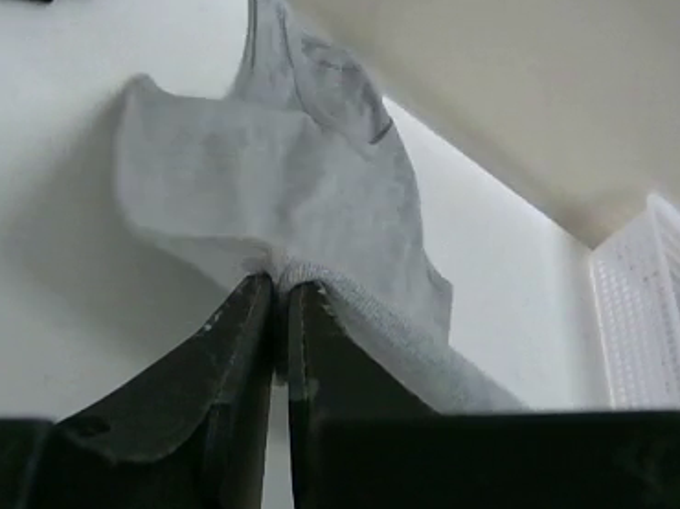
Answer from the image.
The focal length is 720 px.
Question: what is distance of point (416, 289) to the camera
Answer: Roughly 62.8 centimeters

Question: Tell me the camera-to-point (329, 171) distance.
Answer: Roughly 59.5 centimeters

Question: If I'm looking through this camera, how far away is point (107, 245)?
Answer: Roughly 43.8 centimeters

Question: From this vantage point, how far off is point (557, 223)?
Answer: Roughly 90.2 centimeters

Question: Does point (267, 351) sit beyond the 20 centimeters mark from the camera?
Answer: No

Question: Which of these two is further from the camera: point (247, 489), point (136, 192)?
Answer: Point (136, 192)

